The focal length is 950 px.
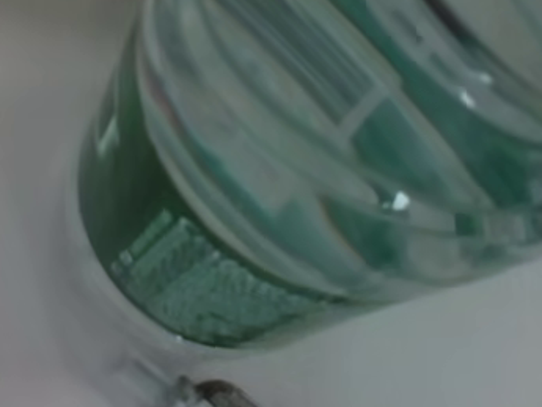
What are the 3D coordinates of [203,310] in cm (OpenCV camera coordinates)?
(-1.0, 1.6, 14.4)

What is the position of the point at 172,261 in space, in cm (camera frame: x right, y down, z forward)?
(-1.4, 0.8, 13.4)

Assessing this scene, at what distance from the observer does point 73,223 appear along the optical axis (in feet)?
0.58

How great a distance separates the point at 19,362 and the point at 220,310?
2.37 inches

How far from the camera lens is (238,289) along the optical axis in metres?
0.13

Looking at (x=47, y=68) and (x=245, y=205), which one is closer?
(x=245, y=205)

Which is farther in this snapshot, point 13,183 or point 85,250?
point 13,183

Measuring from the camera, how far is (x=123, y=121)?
127mm

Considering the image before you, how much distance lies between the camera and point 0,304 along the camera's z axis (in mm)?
184

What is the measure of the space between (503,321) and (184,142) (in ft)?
0.41

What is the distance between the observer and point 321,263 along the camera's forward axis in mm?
115

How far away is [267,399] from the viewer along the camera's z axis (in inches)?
7.73

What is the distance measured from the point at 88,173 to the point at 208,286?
3.4 cm

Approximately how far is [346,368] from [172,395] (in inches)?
1.51

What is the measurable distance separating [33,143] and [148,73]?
85 mm

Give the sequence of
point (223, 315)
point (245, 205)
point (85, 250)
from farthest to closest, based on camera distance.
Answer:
point (85, 250) > point (223, 315) > point (245, 205)

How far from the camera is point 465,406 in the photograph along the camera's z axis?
210 millimetres

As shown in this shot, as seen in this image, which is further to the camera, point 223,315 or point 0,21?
point 0,21

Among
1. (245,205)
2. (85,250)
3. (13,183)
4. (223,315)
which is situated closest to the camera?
(245,205)

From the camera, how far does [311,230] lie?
0.366ft

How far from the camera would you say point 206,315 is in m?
0.14

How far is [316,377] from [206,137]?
100 millimetres

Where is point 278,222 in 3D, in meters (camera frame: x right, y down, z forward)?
(0.001, 0.002, 0.112)
